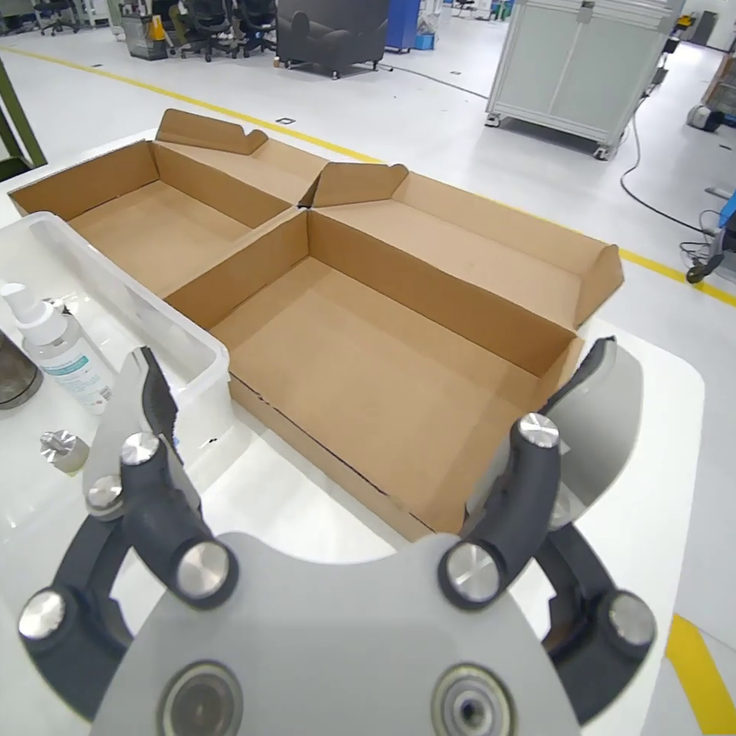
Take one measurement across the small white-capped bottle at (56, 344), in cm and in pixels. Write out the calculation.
Real size ≈ 4.0 cm
Edge pixels: (38, 364), (79, 322)
Size in pixels = √((79 - 38)² + (364 - 322)²) = 59 px
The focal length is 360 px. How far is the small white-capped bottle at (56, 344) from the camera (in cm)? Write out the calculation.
Distance = focal length · real size / size in pixels = 360 · 4.0 / 59 = 24.4 cm
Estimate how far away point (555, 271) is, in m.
0.46
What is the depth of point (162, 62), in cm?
334.9
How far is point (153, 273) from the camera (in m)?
0.44
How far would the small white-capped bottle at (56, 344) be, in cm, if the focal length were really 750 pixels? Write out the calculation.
Distance = focal length · real size / size in pixels = 750 · 4.0 / 59 = 50.8 cm
